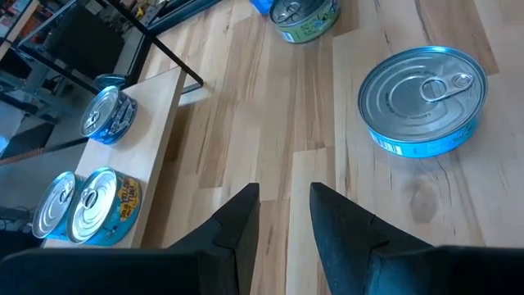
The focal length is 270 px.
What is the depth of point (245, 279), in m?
0.072
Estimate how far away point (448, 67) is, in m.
0.196
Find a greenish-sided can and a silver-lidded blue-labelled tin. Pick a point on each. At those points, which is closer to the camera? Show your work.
Greenish-sided can: at (303, 17), depth ≈ 30.8 cm
Silver-lidded blue-labelled tin: at (422, 93), depth ≈ 19.9 cm
Compare the depths: 19.9 < 30.8
Closer to the camera: silver-lidded blue-labelled tin
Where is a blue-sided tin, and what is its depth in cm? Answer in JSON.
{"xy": [106, 205], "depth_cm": 27.7}
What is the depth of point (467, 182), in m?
0.187
